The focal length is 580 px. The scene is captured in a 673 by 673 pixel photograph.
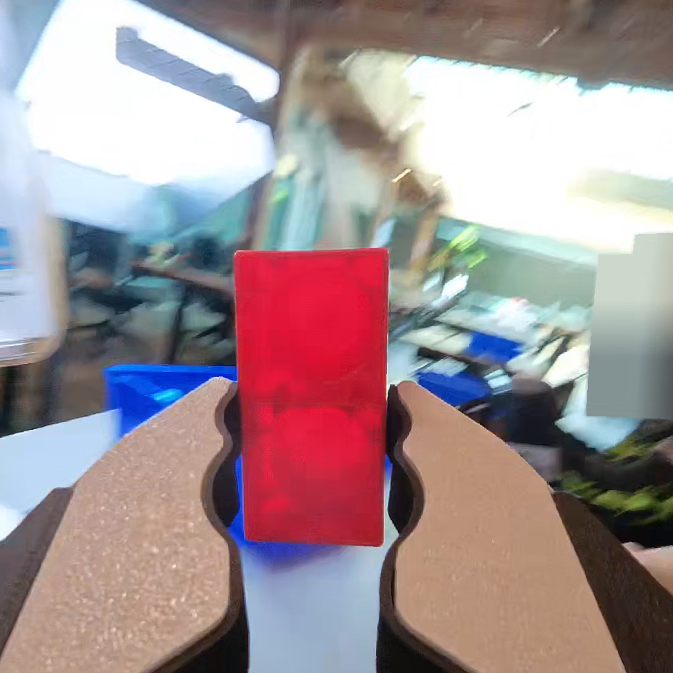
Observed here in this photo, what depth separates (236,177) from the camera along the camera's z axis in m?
0.72

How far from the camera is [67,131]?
2.357 ft

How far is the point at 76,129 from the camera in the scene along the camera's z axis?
2.348 ft

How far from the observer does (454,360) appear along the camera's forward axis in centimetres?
313.8

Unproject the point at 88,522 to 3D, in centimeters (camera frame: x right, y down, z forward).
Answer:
(-3.8, 2.8, 8.2)

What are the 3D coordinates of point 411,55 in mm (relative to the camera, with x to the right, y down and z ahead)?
(603, -2289, 5359)

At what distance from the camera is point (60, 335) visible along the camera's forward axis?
528mm

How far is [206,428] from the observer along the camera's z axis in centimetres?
10.6

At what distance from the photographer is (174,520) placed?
83mm

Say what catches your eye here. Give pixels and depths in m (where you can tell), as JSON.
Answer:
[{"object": "red block", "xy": [311, 395], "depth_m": 0.121}, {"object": "blue bin", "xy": [149, 391]}]

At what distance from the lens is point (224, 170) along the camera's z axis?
2.397 ft
